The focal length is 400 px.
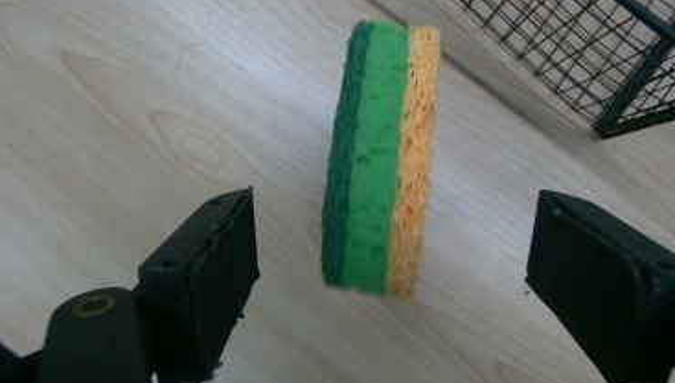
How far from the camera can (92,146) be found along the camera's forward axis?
209 mm

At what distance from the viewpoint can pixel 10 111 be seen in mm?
211

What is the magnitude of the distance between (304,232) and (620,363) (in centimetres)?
15.2

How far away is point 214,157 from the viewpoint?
8.16 inches

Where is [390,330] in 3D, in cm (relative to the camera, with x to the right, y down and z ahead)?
(2.7, 6.9, 19.9)

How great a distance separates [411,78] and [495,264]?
0.425 feet

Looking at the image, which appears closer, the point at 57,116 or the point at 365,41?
the point at 365,41

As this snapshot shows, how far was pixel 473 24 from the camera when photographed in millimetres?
208

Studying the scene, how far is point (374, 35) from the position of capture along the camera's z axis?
113 mm

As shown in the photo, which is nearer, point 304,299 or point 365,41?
point 365,41

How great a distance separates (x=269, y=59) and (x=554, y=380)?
218 millimetres

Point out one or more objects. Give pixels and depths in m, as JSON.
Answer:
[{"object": "sponge", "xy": [379, 161], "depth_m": 0.102}]

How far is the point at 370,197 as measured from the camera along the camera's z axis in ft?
0.335

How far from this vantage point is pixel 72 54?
212mm

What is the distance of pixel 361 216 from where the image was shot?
0.103 meters

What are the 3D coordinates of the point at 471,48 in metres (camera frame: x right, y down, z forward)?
(0.071, -0.075, 0.207)

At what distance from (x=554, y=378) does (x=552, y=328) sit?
2.4 centimetres
